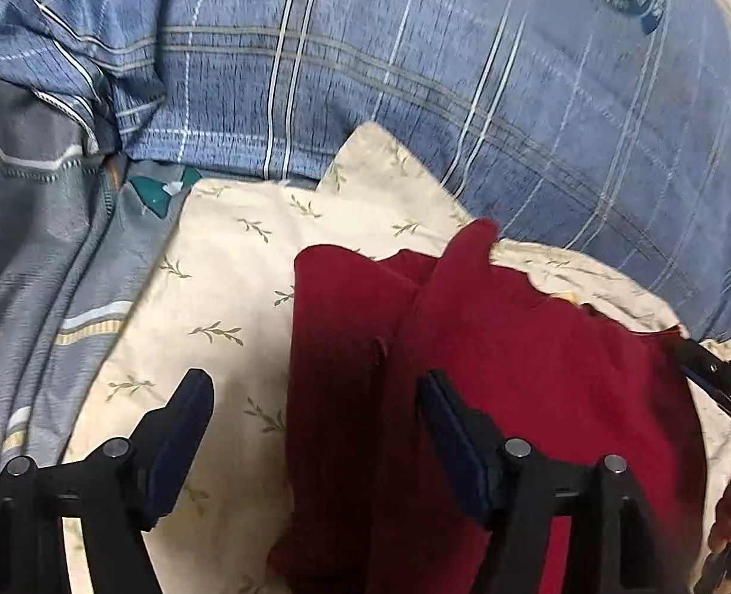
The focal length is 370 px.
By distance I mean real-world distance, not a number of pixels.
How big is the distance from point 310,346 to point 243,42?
206 millimetres

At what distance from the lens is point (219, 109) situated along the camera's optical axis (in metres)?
0.228

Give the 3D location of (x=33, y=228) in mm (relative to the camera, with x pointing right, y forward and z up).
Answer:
(-194, 148, 39)

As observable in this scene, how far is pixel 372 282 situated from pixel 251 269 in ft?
0.228

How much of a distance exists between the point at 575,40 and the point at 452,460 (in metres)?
0.310

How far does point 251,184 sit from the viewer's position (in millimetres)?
235

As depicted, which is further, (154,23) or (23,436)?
(154,23)

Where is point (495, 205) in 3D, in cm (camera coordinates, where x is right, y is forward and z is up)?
(10.7, 27.9, 7.2)

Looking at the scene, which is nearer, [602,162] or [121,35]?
[121,35]

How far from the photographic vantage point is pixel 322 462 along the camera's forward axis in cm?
12.5

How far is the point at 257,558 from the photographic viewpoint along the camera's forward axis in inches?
4.26

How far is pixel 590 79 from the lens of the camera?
0.729 feet

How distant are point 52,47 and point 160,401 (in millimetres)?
251

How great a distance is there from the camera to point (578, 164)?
25.8 cm

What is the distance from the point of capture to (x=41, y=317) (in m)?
0.130

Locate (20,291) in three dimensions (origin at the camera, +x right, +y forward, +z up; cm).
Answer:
(-18.1, 13.0, 0.0)

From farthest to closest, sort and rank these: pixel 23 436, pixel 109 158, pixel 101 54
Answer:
pixel 109 158 → pixel 101 54 → pixel 23 436

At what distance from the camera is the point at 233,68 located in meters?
0.204

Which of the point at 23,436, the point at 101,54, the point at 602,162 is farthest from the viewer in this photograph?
the point at 602,162

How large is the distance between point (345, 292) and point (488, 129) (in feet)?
0.585

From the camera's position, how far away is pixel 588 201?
0.275 m

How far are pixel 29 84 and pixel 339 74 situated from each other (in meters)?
0.214

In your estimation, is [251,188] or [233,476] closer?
[233,476]
